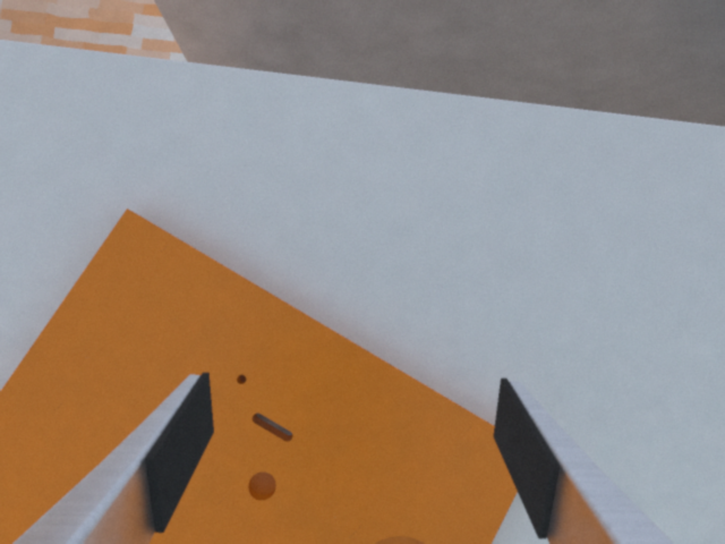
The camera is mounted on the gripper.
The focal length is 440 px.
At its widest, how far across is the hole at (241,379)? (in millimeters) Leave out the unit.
4
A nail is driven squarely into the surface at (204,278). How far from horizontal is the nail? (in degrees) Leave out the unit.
90
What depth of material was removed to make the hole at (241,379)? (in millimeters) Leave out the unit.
6
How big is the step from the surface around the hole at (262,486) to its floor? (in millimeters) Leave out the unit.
6
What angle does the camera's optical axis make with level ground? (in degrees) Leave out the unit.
82
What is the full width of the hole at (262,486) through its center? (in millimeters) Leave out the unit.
12
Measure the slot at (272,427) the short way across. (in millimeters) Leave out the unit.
5
